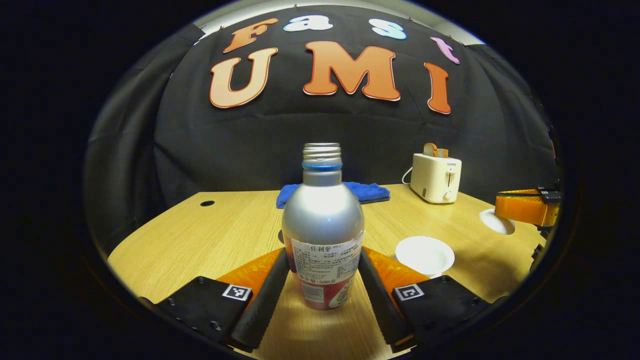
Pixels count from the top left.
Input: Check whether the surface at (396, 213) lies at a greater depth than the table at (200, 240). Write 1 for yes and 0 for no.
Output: 1
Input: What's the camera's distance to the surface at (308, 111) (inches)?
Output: 17.4 inches
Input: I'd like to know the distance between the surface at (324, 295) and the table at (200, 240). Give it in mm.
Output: 267 millimeters
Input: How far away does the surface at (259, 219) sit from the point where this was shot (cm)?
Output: 33.6 centimeters
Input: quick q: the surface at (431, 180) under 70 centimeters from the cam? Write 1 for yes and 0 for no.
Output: 1
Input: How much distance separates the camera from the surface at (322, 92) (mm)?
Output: 417 millimeters
